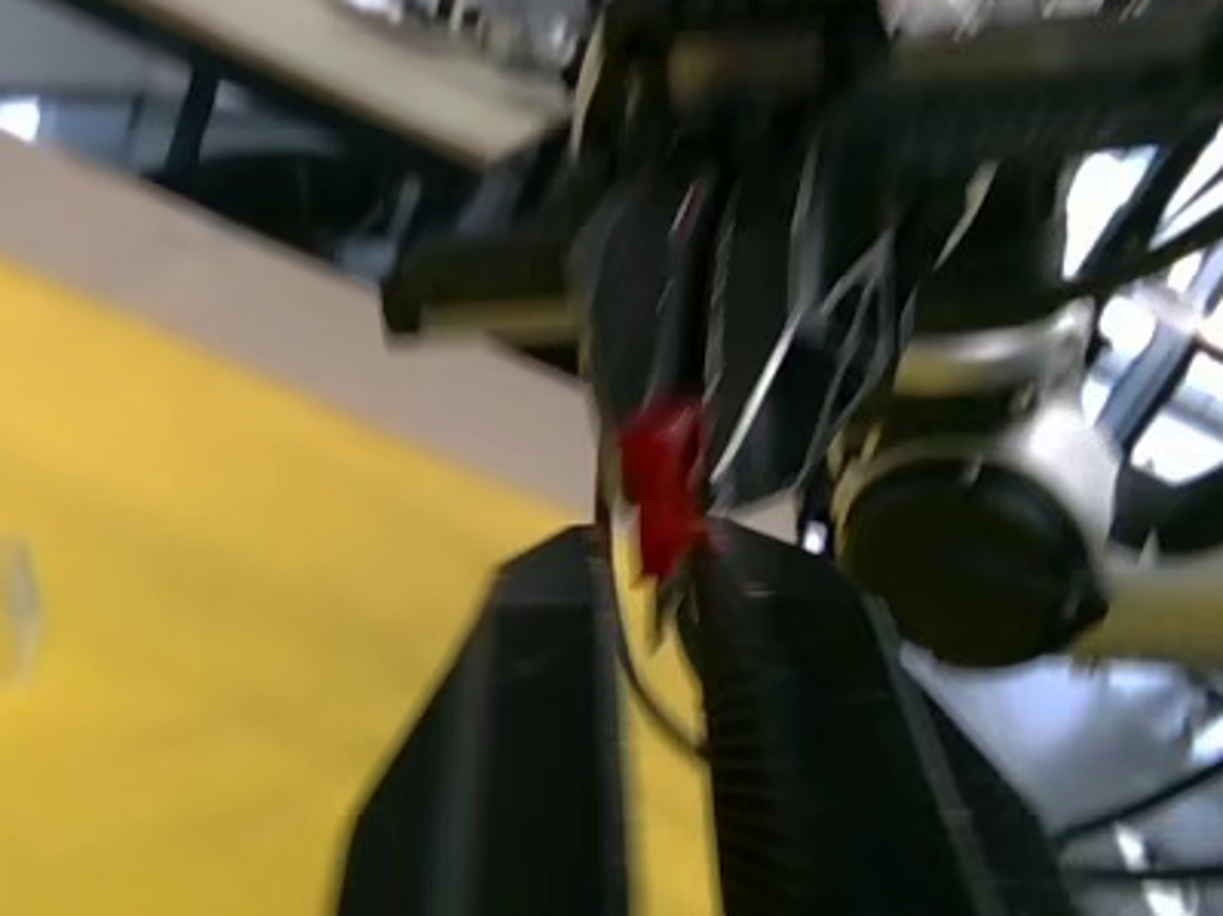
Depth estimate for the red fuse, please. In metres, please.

0.10

